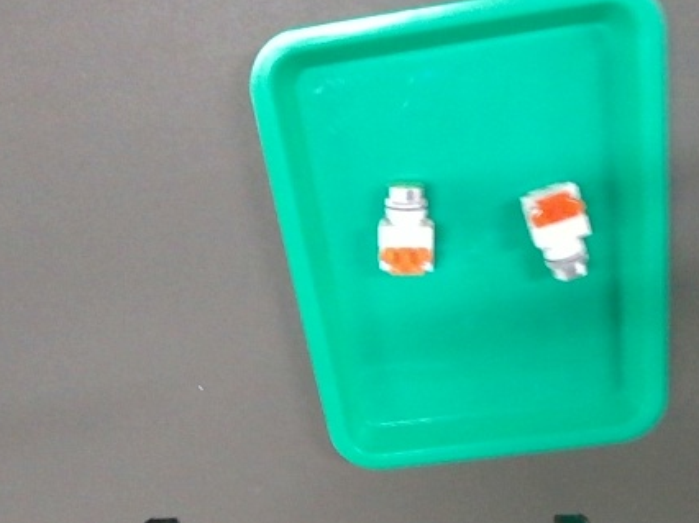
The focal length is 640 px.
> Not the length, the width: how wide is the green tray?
about 0.265 m
